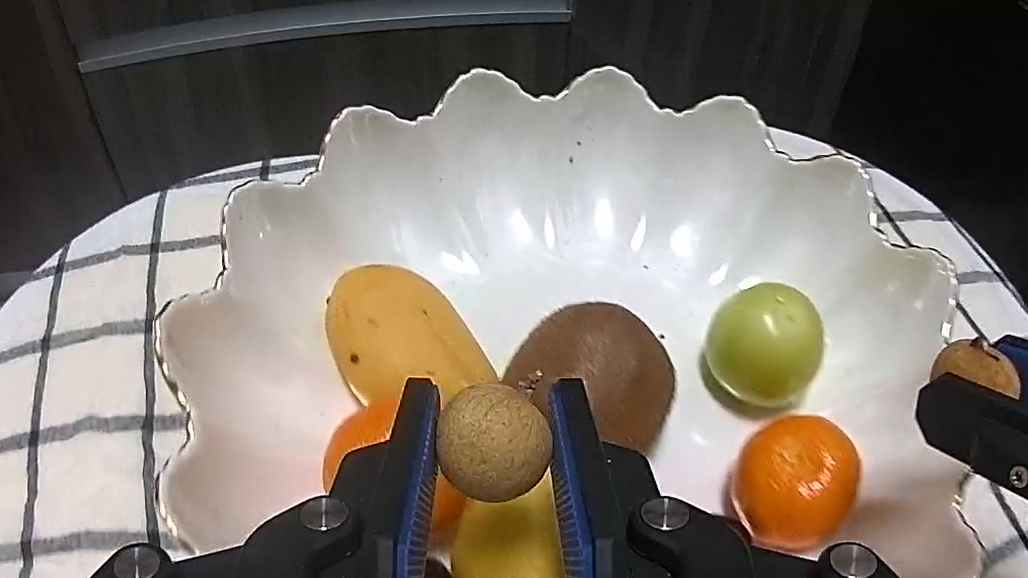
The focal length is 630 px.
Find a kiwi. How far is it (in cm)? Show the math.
Pixel: (598, 344)
Edge pixels: (528, 335), (673, 399)
Size in the image = sqrt((673 - 528)^2 + (399 - 335)^2) = 158 px
True size ≈ 5.3 cm
Distance from the camera = focal length * true size / size in the image = 630 * 5.3 / 158 = 21.1 cm
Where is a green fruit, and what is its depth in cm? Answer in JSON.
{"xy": [766, 339], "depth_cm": 21.0}
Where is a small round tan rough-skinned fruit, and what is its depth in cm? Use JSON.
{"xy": [491, 430], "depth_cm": 10.9}
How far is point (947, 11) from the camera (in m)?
0.537
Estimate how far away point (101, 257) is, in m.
0.293
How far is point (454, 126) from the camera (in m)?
0.282
